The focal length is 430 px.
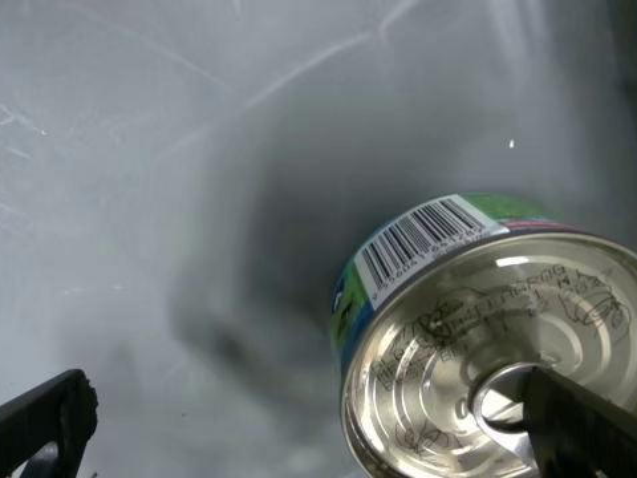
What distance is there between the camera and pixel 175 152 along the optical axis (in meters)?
0.10

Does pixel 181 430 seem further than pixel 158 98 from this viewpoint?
Yes

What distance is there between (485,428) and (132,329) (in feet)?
0.31

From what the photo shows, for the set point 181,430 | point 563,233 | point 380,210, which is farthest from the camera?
point 181,430

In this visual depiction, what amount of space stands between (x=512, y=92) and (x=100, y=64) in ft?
0.31

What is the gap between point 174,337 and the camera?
0.392ft

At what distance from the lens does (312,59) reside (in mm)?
95

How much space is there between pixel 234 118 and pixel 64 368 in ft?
0.28

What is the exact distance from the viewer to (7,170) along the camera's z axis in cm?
9.9

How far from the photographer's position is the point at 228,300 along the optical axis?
117 millimetres

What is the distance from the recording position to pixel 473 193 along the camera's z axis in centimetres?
11.1

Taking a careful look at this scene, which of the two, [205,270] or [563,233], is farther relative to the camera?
[205,270]

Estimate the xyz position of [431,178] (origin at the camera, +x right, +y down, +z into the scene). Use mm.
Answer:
(28, -15, 109)

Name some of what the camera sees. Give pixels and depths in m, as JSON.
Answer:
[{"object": "tin can", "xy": [508, 333], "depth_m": 0.092}]

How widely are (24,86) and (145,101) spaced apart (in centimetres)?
2.6

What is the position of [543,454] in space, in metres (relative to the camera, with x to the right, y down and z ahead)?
(0.046, 0.044, 0.088)

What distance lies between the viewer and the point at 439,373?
0.09 m

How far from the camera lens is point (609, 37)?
0.295 feet
